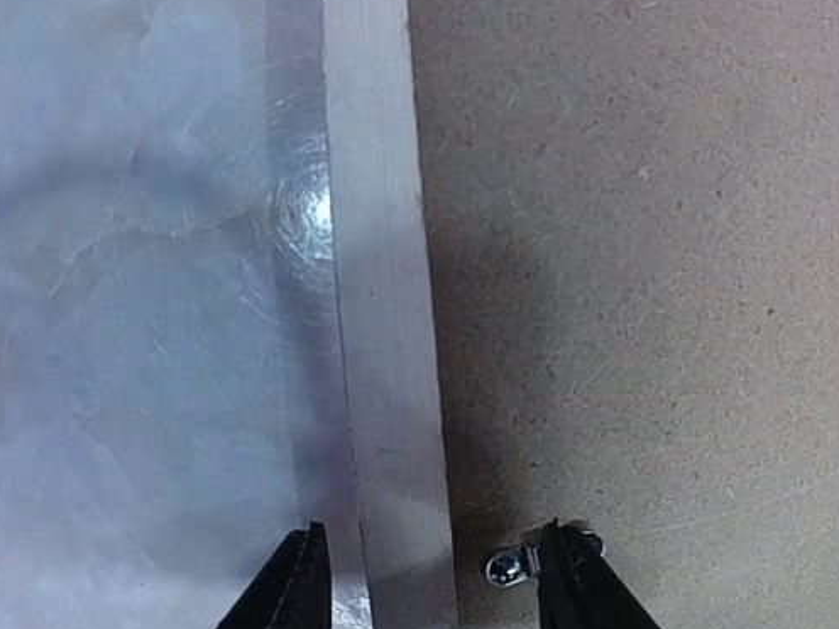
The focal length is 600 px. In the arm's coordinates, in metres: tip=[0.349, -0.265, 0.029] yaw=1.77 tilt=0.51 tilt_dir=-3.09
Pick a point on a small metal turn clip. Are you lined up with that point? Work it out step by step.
Small metal turn clip: pixel (508, 567)
Spot straight below the gripper: (430, 540)
Gap right in the picture ≈ 0.016 m
Gap up in the picture ≈ -0.009 m
Picture right, in the arm's axes = (cos(yaw), sin(yaw)) = (cos(1.77), sin(1.77)) = (-0.198, 0.980)
Picture up, in the arm's axes = (-sin(yaw), cos(yaw)) = (-0.980, -0.198)
Move = gap right × picture right + gap up × picture up = 0.016 × (-0.198, 0.980) + (-0.009) × (-0.980, -0.198) = (0.006, 0.017) m
New position = tip + move = (0.349, -0.265) + (0.006, 0.017) = (0.355, -0.248) m
Length of the move = √(0.006² + 0.017²) = 0.018 m
Lined up (within 0.02 m)? 0.018 < 0.02, so yes
